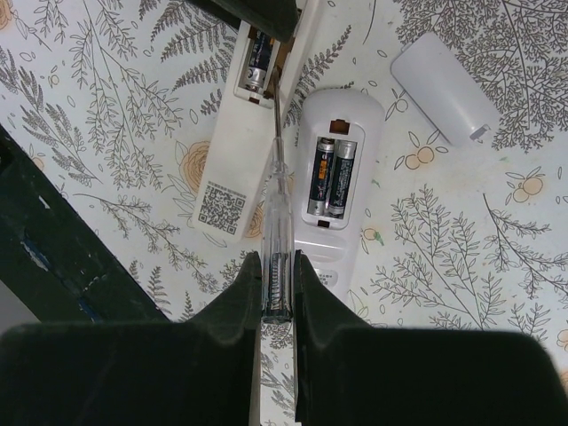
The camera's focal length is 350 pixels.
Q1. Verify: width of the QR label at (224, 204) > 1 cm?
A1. Yep

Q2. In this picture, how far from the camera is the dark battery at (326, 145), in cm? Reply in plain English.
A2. The camera sees the dark battery at (326, 145) at a depth of 19.0 cm.

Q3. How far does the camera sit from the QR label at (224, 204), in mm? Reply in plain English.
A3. The QR label at (224, 204) is at a depth of 215 mm.

